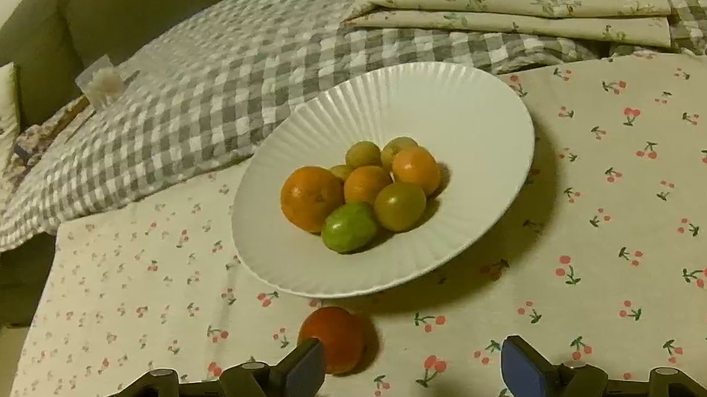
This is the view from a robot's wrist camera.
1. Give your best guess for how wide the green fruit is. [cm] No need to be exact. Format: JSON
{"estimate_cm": 3}
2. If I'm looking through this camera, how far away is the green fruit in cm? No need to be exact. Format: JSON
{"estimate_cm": 24}
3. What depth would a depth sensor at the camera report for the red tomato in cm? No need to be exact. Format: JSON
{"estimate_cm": 22}
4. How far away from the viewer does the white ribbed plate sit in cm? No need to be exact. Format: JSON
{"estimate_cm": 29}
